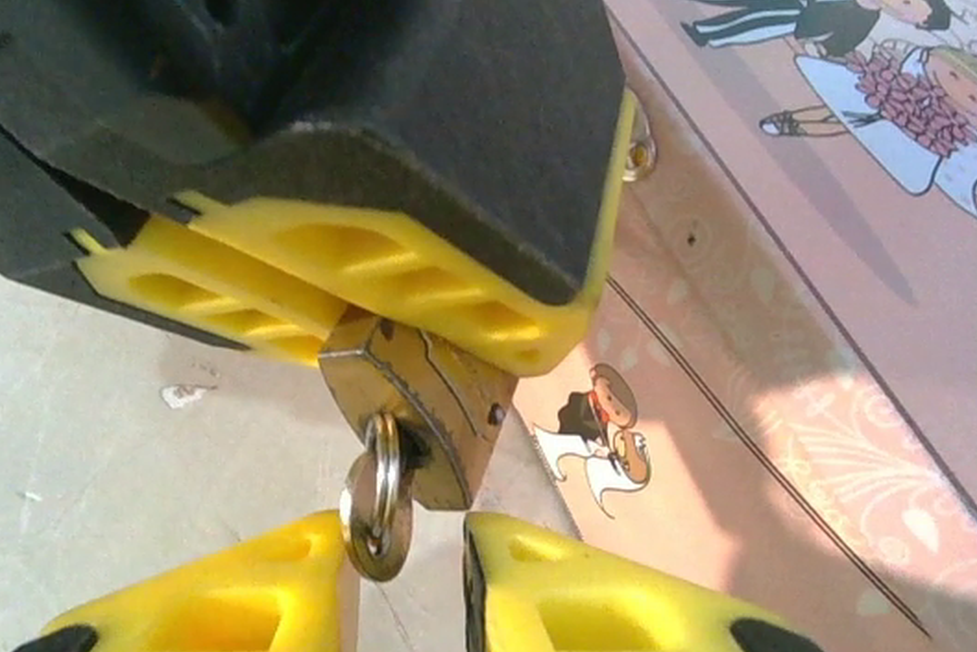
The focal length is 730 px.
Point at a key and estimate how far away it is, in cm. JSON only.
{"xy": [375, 512], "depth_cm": 8.7}
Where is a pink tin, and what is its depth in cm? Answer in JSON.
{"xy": [817, 200], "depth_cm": 12.2}
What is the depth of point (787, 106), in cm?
13.6
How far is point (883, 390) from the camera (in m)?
0.103
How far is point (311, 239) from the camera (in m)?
0.067
